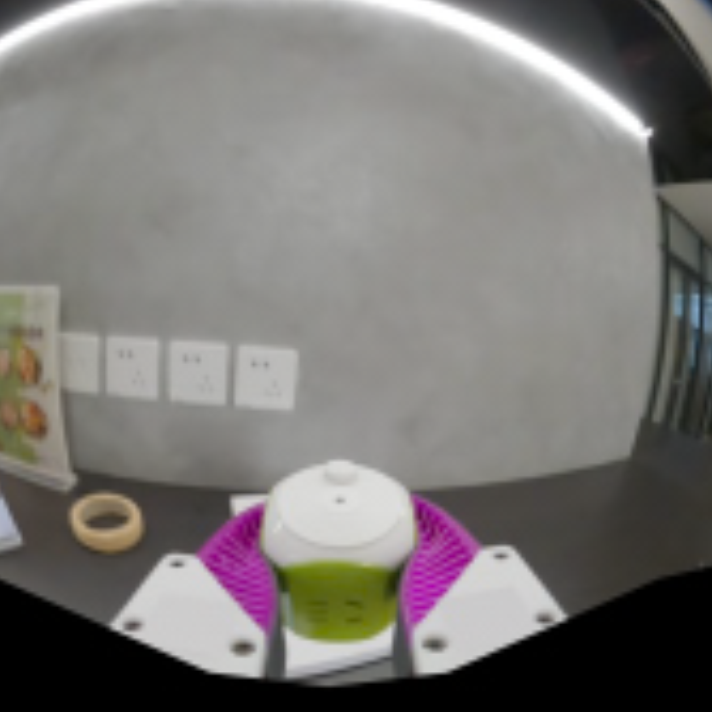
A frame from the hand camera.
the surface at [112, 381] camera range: 46.9 cm
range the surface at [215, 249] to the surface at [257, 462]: 32.4 cm
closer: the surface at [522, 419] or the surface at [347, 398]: the surface at [347, 398]
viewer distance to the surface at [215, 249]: 48.1 cm
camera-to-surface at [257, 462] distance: 54.5 cm
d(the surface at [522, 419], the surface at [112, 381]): 70.8 cm
